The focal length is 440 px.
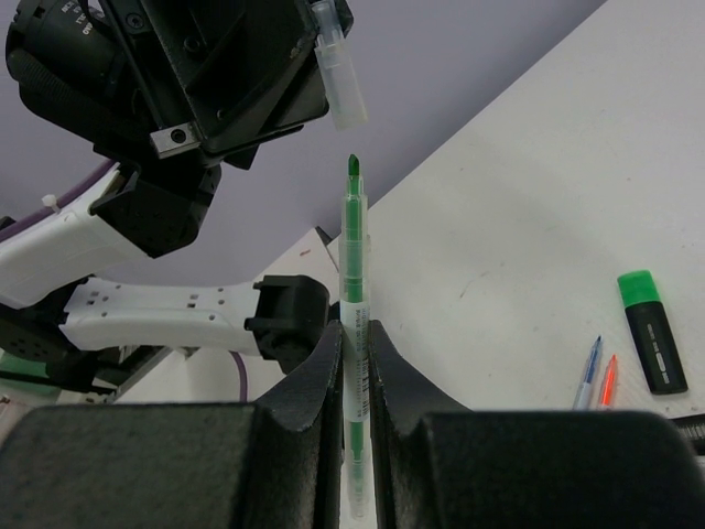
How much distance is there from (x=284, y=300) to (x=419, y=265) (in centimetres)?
20.3

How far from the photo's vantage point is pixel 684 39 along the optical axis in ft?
1.657

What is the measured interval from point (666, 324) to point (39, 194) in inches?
28.55

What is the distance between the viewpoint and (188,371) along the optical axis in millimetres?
721

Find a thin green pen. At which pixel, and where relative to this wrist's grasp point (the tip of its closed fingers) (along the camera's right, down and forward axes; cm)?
[353,254], offset (-0.1, -2.3, -1.8)

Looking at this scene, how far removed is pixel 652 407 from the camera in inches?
12.63

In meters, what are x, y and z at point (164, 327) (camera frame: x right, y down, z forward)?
(-0.191, 0.055, 0.419)

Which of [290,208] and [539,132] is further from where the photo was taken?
[290,208]

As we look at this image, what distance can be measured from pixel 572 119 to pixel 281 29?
0.520 m

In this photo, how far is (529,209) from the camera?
499mm

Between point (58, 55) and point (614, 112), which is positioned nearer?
point (58, 55)

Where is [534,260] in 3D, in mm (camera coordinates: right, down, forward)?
(183, -11, 456)

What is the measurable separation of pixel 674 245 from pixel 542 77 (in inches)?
13.94

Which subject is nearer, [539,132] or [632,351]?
[632,351]

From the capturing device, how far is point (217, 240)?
27.35 inches

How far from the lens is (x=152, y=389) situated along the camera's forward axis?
0.759 m

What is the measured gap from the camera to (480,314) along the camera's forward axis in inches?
18.03

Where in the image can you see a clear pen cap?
(336, 72)

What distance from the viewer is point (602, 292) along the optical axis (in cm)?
39.4
